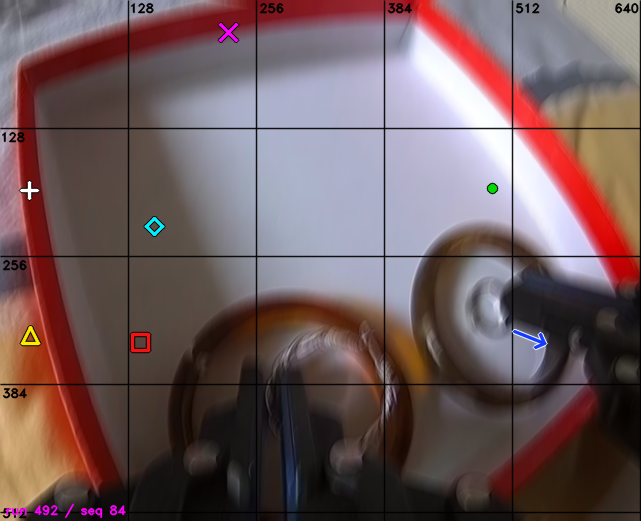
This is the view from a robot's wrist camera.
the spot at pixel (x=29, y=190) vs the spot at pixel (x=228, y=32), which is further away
spot at pixel (x=228, y=32)
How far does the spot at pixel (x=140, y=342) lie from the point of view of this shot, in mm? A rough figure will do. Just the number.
118
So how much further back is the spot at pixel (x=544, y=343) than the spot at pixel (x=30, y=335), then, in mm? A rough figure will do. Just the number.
51
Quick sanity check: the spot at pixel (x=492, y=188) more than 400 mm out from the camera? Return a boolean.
False
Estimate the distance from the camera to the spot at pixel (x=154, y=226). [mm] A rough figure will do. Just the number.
137
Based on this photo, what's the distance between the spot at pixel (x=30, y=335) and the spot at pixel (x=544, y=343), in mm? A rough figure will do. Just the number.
195
